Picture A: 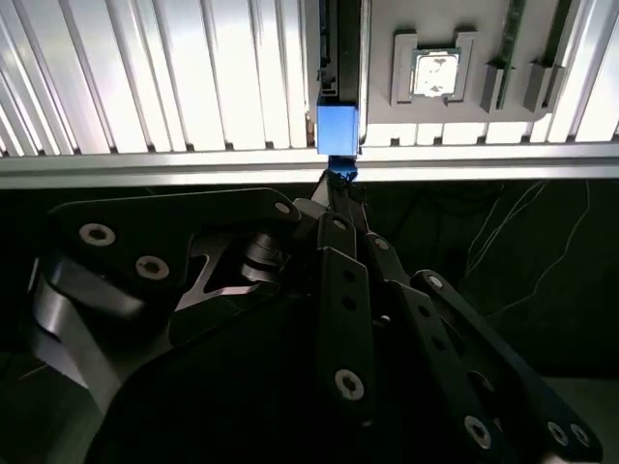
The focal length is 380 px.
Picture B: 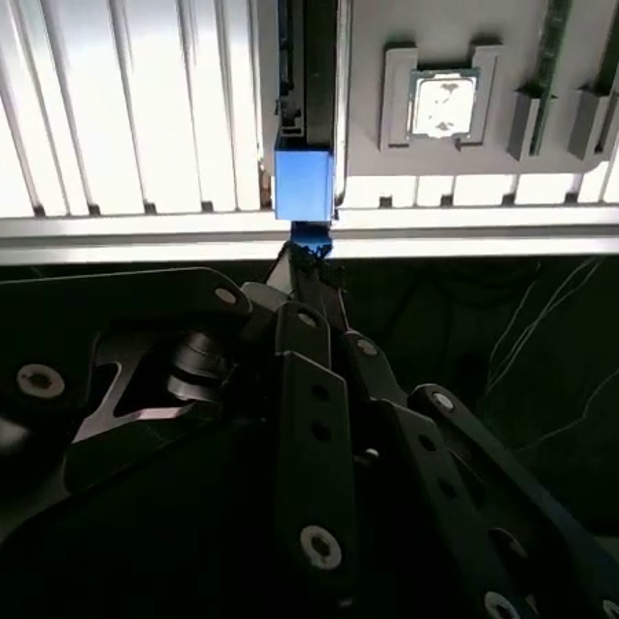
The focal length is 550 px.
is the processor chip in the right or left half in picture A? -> right
